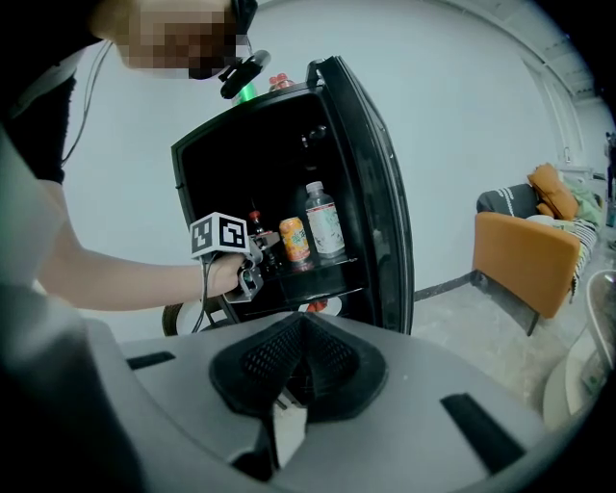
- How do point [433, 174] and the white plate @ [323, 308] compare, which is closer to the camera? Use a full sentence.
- Looking at point [433, 174] and the white plate @ [323, 308], the camera sits closer to the white plate @ [323, 308].
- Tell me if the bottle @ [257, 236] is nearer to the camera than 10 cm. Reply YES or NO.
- NO.
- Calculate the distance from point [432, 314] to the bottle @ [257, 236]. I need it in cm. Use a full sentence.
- The vector from point [432, 314] to the bottle @ [257, 236] has a length of 114.6 cm.
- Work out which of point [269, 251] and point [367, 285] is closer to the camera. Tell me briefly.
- Depth-wise, of point [269, 251] and point [367, 285], the nearer is point [367, 285].
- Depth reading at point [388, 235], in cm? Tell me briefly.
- The camera sees point [388, 235] at a depth of 20.1 cm.
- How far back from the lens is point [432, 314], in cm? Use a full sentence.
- From the viewpoint of this photo, point [432, 314] is 73.1 cm away.
